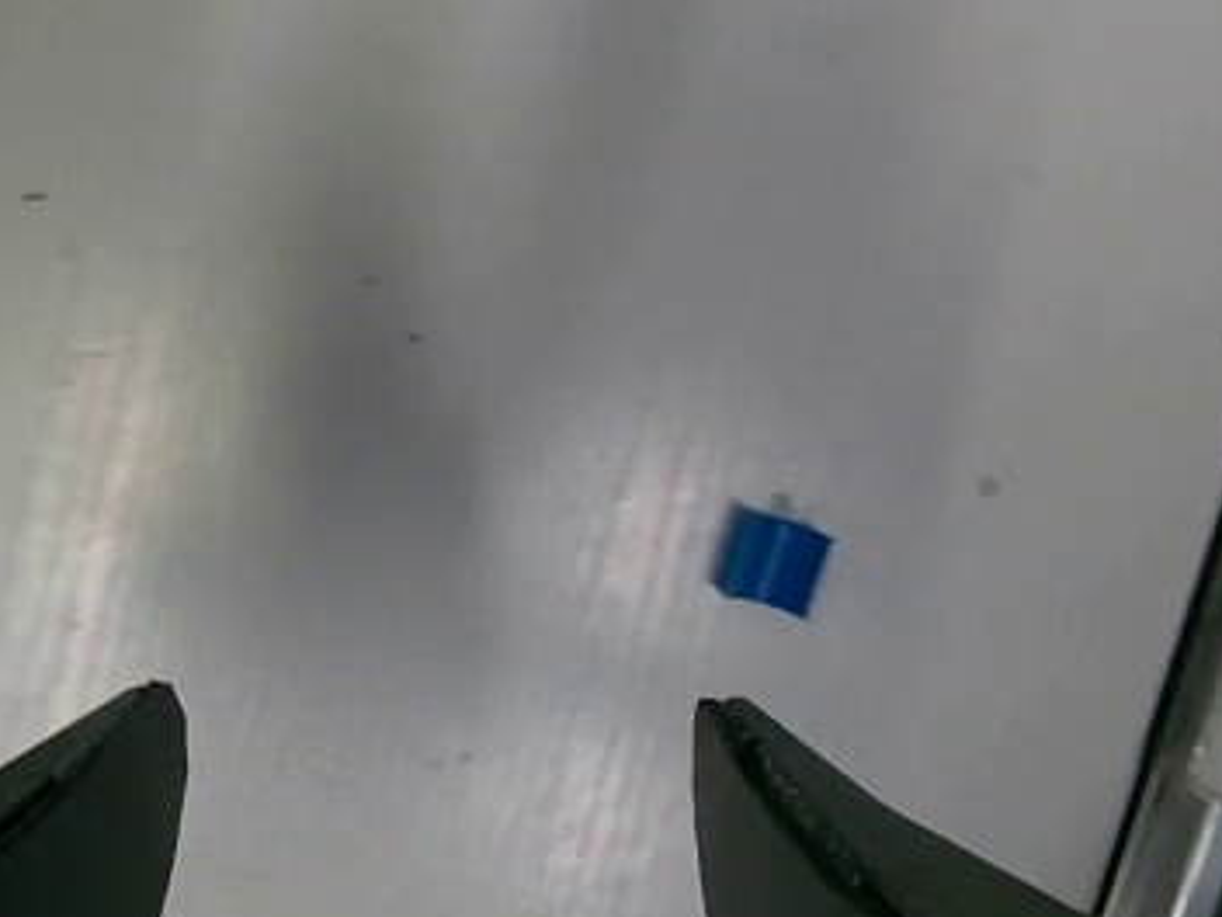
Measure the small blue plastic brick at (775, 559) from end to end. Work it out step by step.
Physical size ~ 1.8 cm
Opposite edges: (725, 544), (821, 574)
Size in the image = sqrt((821 - 725)**2 + (574 - 544)**2) = 101 px
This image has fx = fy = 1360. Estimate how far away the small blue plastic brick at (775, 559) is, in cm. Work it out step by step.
Depth = focal length * physical size / size in the image = 1360 * 1.8 / 101 = 24.2 cm
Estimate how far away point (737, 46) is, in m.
0.231
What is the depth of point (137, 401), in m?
0.235
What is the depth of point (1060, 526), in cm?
25.3
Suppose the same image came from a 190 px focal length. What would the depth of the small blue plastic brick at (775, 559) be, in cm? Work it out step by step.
Depth = focal length * physical size / size in the image = 190 * 1.8 / 101 = 3.4 cm
